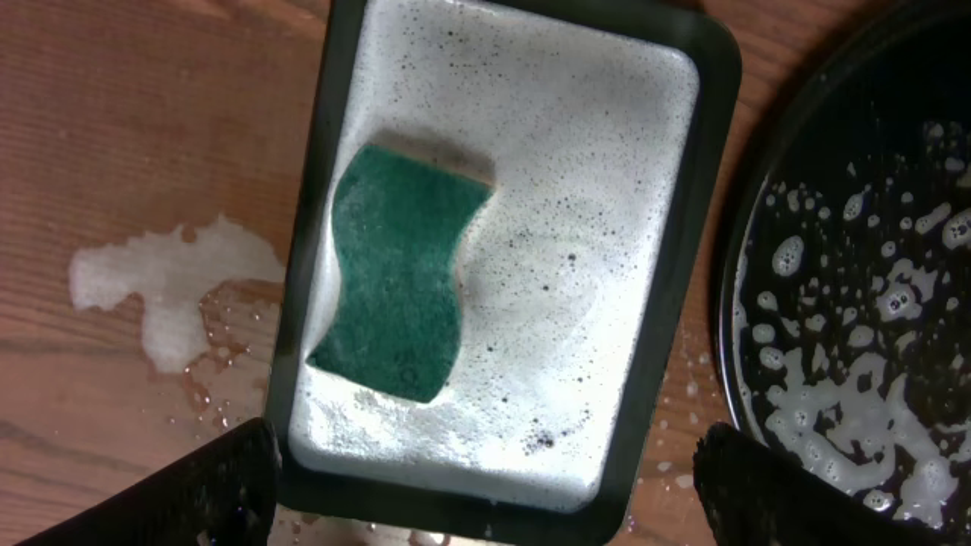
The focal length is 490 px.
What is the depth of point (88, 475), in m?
0.273
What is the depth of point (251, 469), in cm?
8.5
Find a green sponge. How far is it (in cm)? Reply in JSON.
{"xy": [405, 203], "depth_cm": 23.3}
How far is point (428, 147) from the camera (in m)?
0.251
